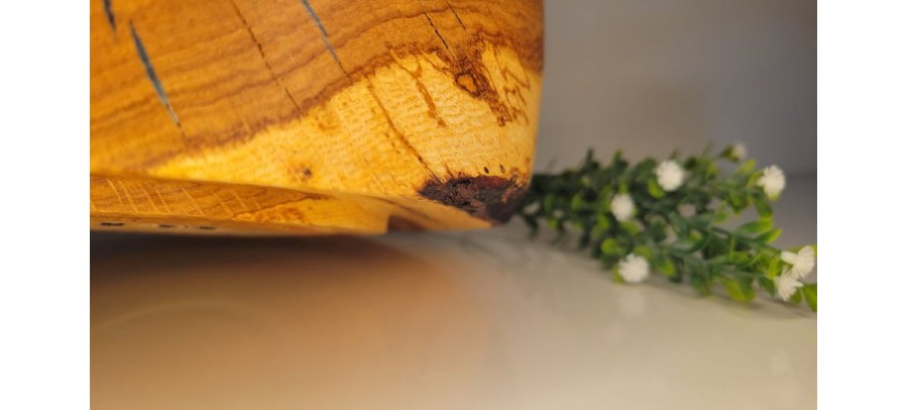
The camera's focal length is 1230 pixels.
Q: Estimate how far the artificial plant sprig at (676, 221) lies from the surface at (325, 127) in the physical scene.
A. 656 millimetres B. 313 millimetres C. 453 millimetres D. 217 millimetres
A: D. 217 millimetres
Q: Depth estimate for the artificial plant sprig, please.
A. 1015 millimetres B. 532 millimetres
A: B. 532 millimetres
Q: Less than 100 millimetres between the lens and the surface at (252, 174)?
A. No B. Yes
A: A. No
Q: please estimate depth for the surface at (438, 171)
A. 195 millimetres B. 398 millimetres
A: B. 398 millimetres
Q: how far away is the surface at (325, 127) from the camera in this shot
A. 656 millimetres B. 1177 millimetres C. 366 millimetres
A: C. 366 millimetres
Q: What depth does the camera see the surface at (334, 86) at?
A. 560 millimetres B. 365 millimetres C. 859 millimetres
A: B. 365 millimetres
